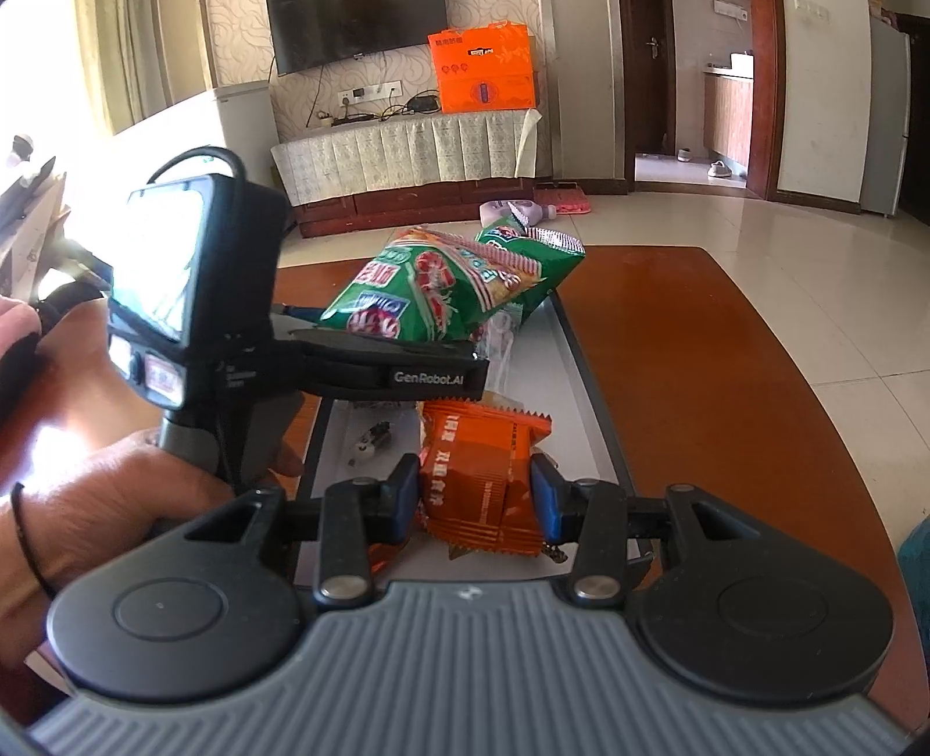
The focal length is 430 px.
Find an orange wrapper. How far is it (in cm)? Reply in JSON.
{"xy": [476, 447], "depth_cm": 13.0}
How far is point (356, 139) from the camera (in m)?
1.671
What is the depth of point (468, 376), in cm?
20.9
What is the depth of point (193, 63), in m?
1.671
